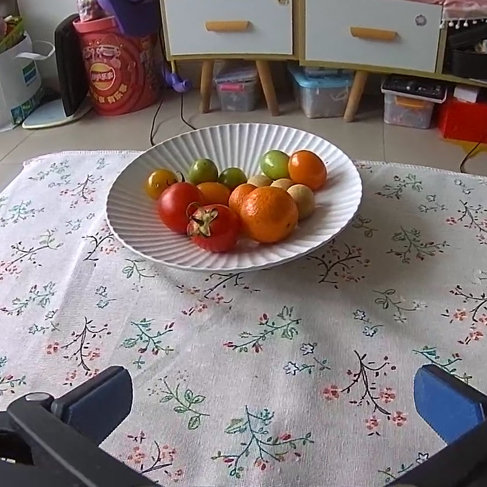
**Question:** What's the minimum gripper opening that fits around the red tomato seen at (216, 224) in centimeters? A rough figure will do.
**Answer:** 3 cm

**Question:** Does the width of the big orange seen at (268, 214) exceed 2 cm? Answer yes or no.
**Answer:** yes

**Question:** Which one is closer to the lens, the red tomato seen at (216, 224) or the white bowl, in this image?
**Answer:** the red tomato

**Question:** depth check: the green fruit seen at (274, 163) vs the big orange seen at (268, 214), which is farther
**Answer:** the green fruit

